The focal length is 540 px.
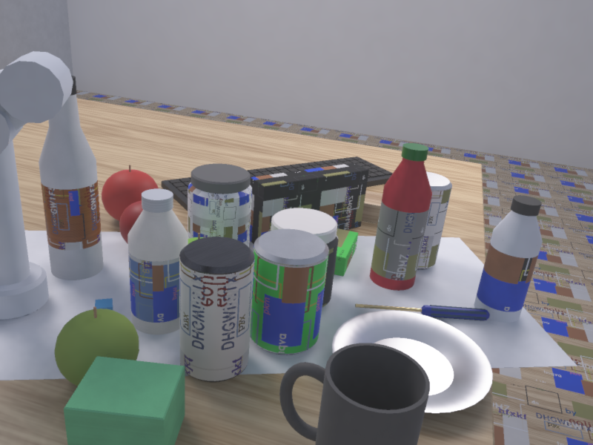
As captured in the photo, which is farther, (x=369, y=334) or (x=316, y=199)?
(x=316, y=199)

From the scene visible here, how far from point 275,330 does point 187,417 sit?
0.118 meters

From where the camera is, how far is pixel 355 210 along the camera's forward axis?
832mm

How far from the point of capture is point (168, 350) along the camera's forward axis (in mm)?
539

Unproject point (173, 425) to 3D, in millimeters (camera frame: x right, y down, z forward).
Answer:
(-95, 158, 422)

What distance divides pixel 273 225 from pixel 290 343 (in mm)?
133

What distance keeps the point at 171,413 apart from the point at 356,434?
0.471 ft

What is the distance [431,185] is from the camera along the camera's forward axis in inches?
27.14

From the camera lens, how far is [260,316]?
536mm

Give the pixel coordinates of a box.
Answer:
(310, 192)

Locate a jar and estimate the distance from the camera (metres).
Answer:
(219,202), 0.654 metres

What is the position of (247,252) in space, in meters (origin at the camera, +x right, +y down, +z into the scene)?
(-0.044, 0.027, 0.481)

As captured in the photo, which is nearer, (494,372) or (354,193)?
(354,193)

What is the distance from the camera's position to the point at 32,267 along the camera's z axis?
1.947 ft

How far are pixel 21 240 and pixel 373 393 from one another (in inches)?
15.08

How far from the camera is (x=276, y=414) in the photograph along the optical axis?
0.473 meters

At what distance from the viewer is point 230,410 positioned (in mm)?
473

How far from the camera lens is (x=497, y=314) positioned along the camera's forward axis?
2.085 feet

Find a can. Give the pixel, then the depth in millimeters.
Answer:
[287,291], 512 millimeters

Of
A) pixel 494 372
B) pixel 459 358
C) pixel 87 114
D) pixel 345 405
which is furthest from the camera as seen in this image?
pixel 494 372
